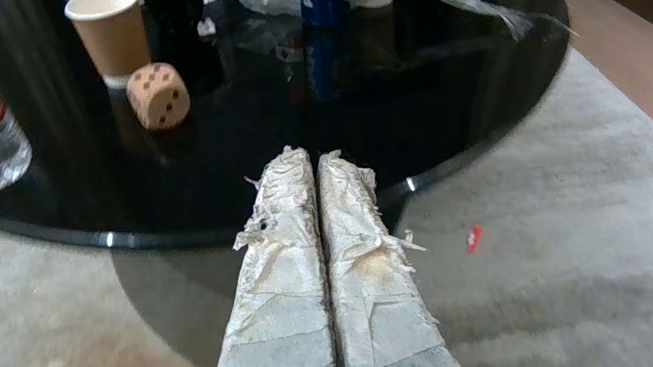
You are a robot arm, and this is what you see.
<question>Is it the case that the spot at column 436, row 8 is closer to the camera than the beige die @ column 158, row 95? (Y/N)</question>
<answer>N</answer>
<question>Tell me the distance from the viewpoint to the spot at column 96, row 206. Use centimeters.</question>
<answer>Estimated at 39.3 cm.</answer>
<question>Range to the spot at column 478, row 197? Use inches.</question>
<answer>37.5 in, roughly.</answer>
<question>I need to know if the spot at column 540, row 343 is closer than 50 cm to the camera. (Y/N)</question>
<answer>N</answer>
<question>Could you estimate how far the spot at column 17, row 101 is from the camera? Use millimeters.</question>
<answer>Maybe 519 mm.</answer>
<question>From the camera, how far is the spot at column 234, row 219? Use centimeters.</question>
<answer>Estimated at 38.1 cm.</answer>
